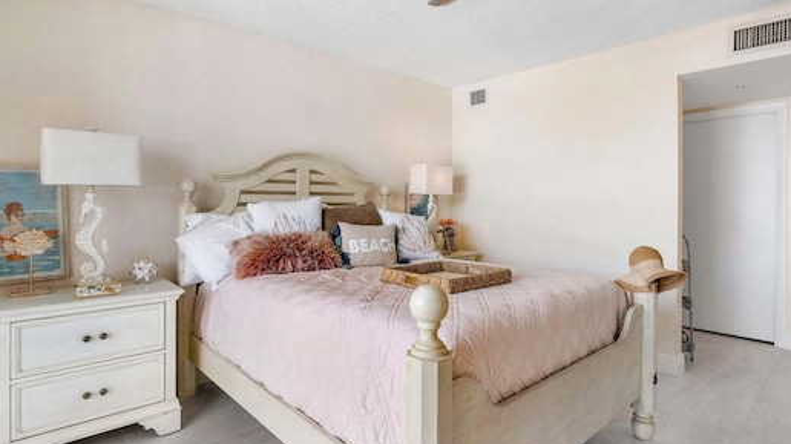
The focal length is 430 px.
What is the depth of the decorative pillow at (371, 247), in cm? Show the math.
Opposite edges: (340, 245), (396, 245)
Physical span ≈ 35.9 cm
Span in pixels = 396 - 340 = 56 px
Depth = focal length × physical span / span in pixels = 430 × 35.9 / 56 = 275.7 cm
